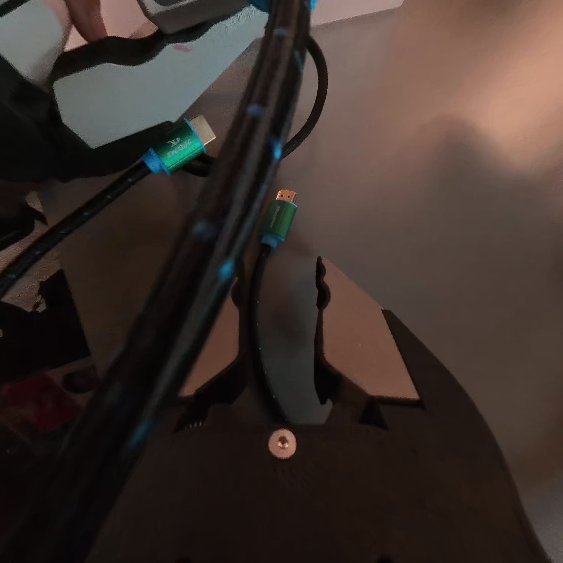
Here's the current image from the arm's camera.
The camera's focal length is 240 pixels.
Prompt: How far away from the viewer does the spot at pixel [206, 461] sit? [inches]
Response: 1.9 in

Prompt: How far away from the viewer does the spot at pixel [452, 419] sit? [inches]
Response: 2.3 in

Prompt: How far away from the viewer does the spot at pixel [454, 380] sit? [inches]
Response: 2.7 in

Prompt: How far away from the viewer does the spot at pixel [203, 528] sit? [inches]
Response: 1.5 in

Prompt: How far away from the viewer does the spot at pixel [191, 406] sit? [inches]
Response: 2.4 in

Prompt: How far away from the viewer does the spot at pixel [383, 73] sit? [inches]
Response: 8.0 in

